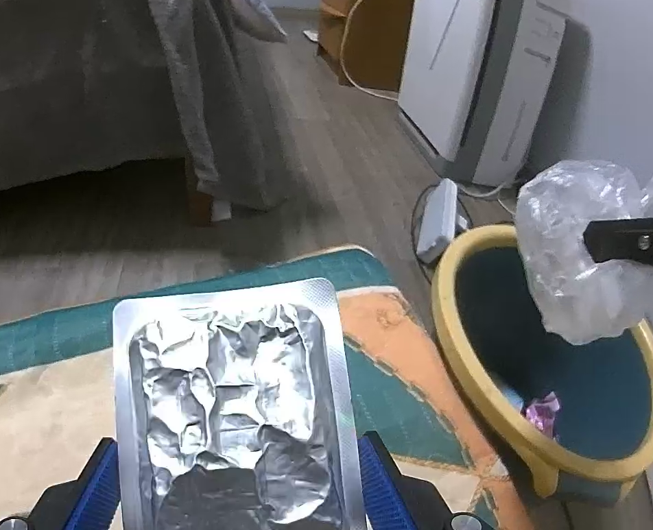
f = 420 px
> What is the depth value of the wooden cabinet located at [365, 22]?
51.6 inches
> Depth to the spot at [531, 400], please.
18.3 inches
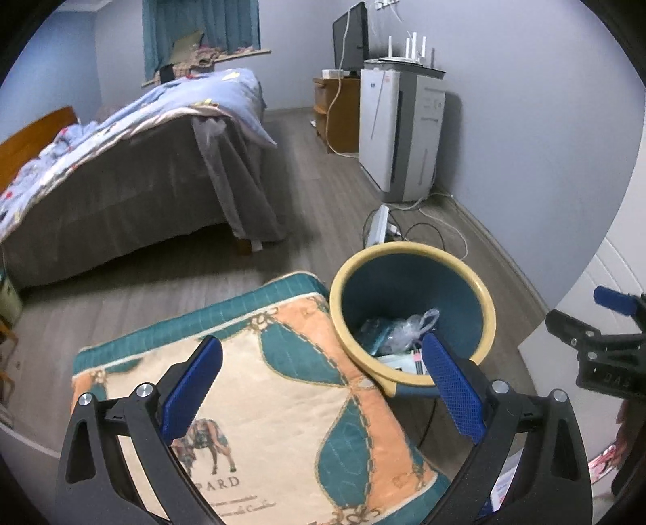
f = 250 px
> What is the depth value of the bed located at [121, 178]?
20.9 inches
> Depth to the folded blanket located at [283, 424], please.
10.0 inches
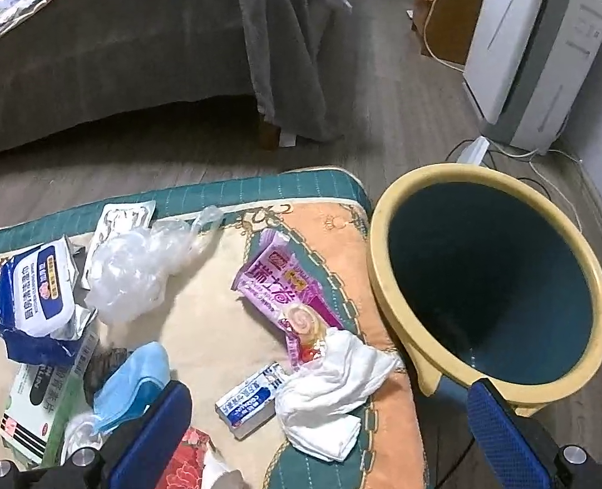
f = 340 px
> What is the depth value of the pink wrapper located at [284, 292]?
10.0 inches
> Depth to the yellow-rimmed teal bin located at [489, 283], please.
16.3 inches
